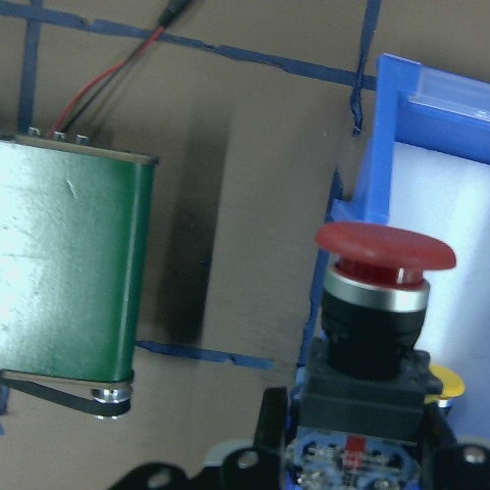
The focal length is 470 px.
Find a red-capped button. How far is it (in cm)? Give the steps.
Location: (381, 255)
Edge pixels: (317, 243), (447, 268)
Size in the image = √((447 − 317)² + (268 − 243)²) = 132 px
Real size ≈ 4.0 cm
Distance from the camera = focal length × real size / size in the image = 470 × 4.0 / 132 = 14.2 cm
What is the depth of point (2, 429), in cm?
40.4
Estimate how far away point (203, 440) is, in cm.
41.6
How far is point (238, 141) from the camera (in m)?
0.364
